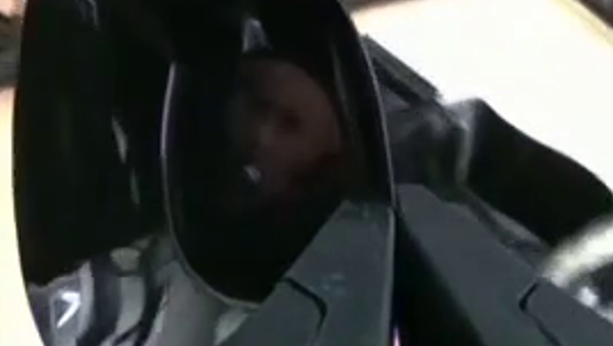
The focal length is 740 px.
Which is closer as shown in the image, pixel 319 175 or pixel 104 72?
pixel 319 175

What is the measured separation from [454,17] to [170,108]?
0.602 meters

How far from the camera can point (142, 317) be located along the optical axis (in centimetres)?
15.0

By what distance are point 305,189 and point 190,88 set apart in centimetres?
3.2

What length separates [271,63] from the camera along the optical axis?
5.33 inches

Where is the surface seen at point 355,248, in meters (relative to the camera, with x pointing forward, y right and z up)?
(0.084, 0.006, -0.008)

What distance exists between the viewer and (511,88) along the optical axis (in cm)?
62.7

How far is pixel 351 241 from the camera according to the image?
8.5cm

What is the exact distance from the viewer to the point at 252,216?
5.52 inches

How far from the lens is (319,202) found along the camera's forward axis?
0.131 metres

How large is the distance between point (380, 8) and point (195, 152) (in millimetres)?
609

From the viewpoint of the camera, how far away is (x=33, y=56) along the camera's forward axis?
0.510 ft

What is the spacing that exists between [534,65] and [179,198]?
560mm

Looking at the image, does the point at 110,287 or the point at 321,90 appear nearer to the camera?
the point at 321,90

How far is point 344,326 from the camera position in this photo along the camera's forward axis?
6.7 centimetres

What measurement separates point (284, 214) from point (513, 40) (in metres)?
0.594

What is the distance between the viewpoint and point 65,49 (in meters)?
0.154

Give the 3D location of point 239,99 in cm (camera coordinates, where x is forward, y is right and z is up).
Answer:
(14.1, -1.3, 1.4)

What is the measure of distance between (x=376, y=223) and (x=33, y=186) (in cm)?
9.5

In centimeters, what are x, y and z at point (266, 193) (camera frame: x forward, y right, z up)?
(13.8, -0.7, -0.3)

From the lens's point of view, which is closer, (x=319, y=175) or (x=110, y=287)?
(x=319, y=175)
